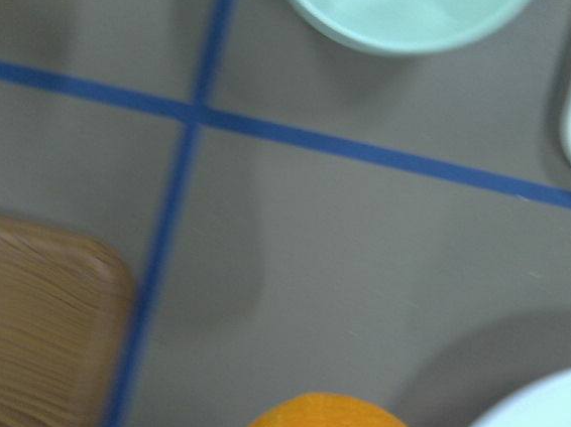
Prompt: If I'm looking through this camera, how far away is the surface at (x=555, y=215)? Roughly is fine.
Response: Around 27 cm.

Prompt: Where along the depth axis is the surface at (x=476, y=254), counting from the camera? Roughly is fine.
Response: It's 27 cm away.

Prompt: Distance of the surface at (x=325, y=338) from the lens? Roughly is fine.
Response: I'd say 26 cm.

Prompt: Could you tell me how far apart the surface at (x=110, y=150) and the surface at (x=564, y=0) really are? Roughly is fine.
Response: roughly 27 cm

